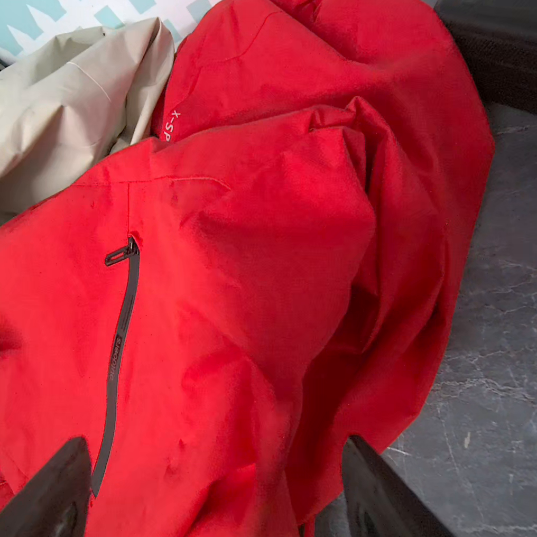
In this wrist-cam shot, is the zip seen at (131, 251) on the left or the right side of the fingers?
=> Left.
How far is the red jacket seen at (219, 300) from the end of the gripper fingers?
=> 5.8 cm.
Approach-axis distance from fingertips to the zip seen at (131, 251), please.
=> 17.0 cm.
